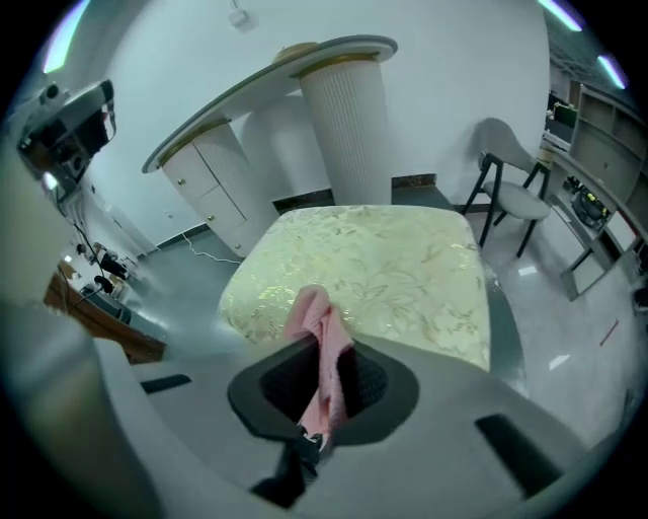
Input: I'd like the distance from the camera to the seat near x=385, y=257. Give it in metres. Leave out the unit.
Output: 0.162
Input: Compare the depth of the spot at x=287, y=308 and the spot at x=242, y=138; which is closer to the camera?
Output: spot at x=287, y=308
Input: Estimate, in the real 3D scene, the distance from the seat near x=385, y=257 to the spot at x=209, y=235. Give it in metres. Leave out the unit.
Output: 1.793
